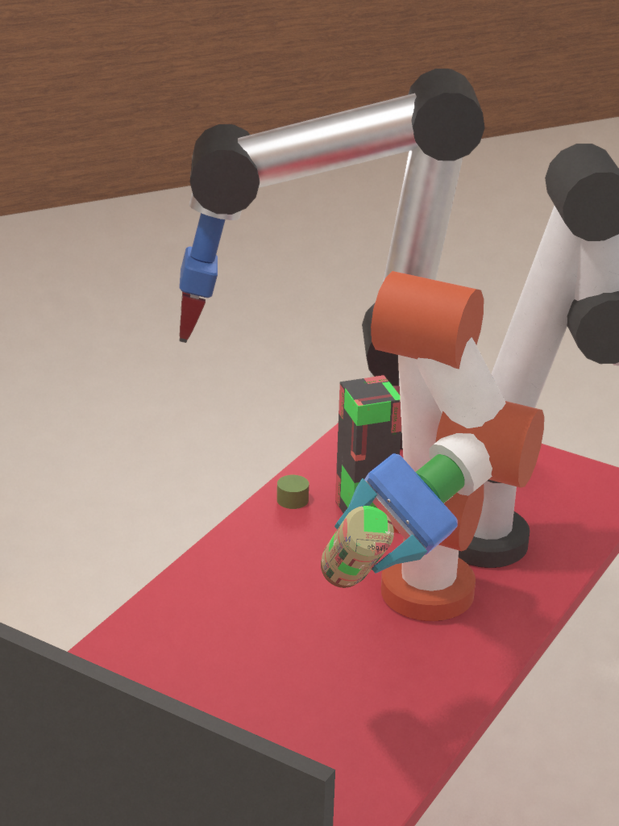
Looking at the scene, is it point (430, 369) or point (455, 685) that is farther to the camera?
point (455, 685)

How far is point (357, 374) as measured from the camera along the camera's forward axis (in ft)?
13.55

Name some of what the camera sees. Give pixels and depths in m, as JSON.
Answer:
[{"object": "box", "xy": [365, 431], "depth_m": 2.239}, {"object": "jar", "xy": [356, 546], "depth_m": 1.753}]

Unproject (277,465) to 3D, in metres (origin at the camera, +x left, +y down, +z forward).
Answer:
(0.078, 0.127, 3.726)

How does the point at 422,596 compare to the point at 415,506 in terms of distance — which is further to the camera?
the point at 422,596

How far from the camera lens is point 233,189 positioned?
7.681 feet

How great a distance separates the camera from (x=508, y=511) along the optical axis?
7.307ft

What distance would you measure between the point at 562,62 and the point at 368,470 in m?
3.85

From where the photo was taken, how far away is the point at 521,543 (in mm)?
2239

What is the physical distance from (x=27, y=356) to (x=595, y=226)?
2.48 metres

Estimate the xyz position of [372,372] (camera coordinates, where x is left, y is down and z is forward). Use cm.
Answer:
(-10.2, -6.5, 245.5)

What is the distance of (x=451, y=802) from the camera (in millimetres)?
2755

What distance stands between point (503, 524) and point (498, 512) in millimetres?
26

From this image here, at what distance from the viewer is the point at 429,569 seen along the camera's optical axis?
2.11 metres

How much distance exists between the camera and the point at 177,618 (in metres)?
2.12

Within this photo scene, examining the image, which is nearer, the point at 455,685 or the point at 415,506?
the point at 415,506

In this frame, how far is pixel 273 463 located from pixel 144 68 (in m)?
1.83

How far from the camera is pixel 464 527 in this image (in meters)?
2.06
